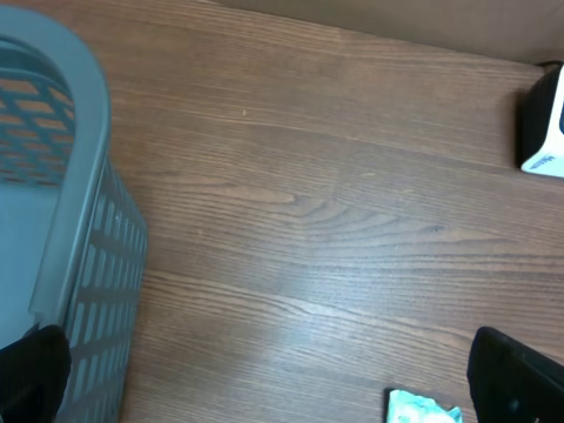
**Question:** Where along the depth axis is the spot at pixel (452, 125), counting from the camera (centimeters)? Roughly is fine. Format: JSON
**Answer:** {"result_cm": 52}

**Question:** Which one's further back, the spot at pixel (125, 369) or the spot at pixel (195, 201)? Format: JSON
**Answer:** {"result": "spot at pixel (195, 201)"}

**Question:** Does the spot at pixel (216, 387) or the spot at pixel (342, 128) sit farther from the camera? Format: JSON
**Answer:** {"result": "spot at pixel (342, 128)"}

